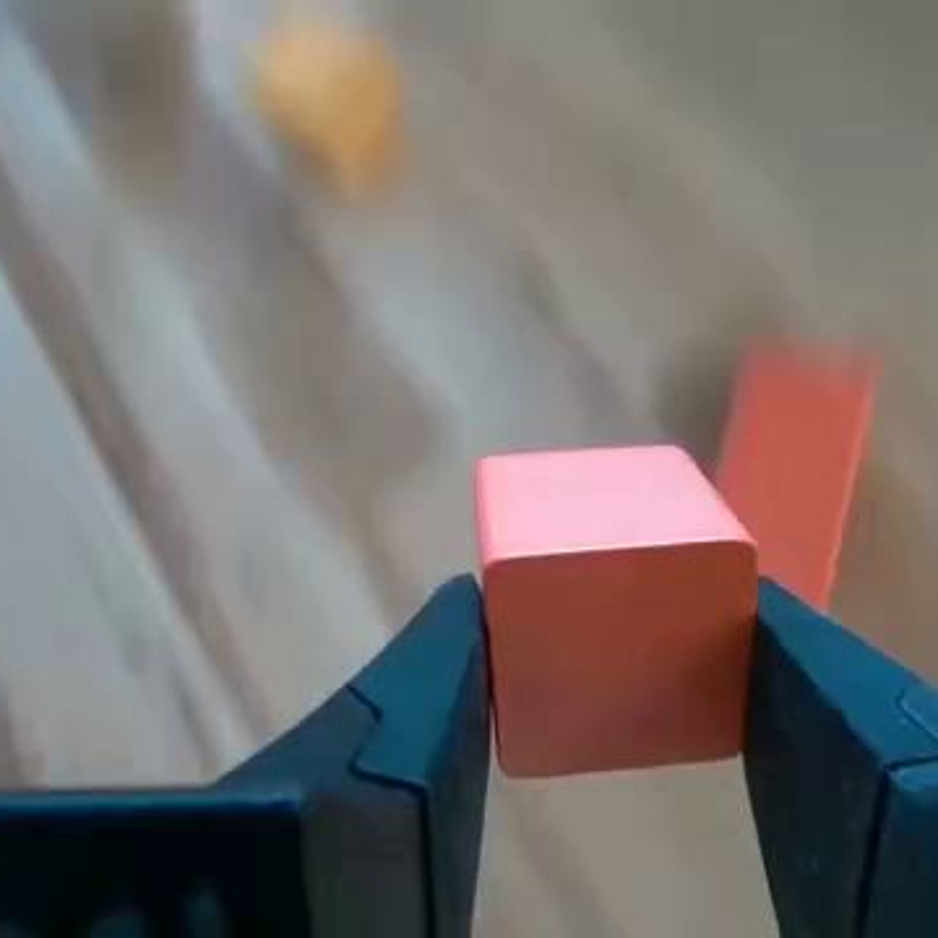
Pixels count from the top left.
In the real world, how wide is the red block seen at (616, 543)? No need to be exact. Write numbers in words.
=> Three centimetres.
How long is the red block seen at (616, 543) in actual size? No need to be exact. Write numbers in words.
=> Four centimetres.
